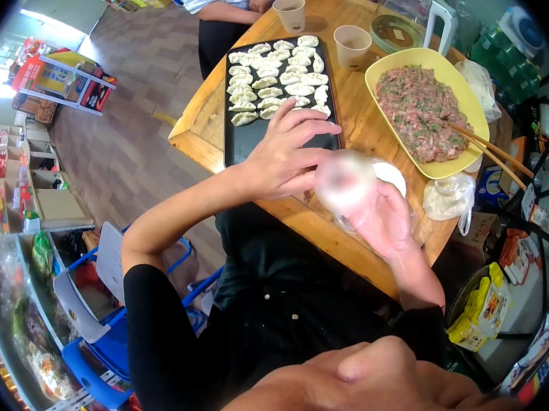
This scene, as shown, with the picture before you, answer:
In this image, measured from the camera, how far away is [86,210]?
1.38m

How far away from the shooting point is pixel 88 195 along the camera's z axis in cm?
139.3

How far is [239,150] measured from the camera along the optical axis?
1.365 ft

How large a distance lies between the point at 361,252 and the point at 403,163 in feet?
0.63

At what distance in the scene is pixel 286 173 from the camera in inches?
9.65

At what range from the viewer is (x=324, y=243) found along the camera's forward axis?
0.39 meters

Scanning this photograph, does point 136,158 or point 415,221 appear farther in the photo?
point 136,158

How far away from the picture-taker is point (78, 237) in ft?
3.76

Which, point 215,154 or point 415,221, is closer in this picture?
point 415,221

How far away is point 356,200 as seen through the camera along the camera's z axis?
27.7 centimetres

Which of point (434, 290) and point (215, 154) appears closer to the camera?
point (434, 290)

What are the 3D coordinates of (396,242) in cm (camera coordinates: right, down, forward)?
(16.7, 5.0, 25.0)

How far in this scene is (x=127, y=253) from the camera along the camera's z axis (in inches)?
10.44

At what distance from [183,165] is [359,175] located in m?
1.11

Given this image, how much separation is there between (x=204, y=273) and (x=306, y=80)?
114.3cm

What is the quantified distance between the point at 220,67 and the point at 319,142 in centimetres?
31.5

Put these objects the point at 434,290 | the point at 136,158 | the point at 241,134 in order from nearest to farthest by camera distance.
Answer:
1. the point at 434,290
2. the point at 241,134
3. the point at 136,158

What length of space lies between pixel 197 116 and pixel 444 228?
60.7 centimetres

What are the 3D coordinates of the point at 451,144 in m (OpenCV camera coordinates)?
(0.306, -0.107, 0.256)

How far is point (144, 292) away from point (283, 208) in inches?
11.20

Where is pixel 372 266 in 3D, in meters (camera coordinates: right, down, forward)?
(0.194, 0.120, 0.371)

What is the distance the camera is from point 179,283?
1.24 metres

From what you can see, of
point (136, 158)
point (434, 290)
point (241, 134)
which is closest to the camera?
point (434, 290)
